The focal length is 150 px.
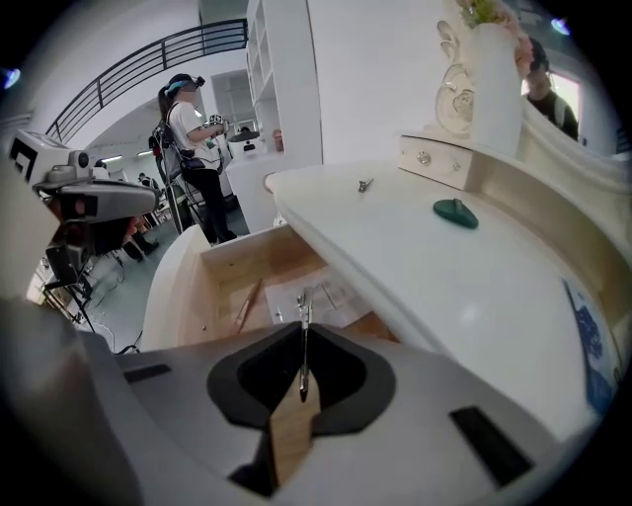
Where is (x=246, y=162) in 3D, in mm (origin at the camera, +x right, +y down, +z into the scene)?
(-391, -549, 779)

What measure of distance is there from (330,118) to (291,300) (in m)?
0.895

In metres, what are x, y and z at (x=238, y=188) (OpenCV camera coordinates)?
(-0.420, -0.377, 0.773)

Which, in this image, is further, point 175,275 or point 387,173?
point 387,173

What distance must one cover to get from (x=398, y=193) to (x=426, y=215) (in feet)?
0.216

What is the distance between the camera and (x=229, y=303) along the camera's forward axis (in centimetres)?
22.5

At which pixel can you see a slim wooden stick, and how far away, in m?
[248,305], 0.222 m

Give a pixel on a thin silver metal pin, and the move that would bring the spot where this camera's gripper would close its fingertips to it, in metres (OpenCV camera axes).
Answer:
(303, 361), offset (0.001, 0.030, -0.007)

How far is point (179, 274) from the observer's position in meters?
0.153

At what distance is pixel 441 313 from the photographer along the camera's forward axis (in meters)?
0.060

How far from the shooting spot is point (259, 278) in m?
0.259

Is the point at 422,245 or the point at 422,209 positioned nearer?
the point at 422,245

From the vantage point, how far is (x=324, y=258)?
0.406ft

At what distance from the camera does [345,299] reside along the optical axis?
0.700ft

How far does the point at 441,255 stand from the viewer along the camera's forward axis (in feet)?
0.293

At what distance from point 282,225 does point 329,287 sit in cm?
13.0

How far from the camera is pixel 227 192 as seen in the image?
2.030m

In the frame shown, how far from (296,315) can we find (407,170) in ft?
1.227
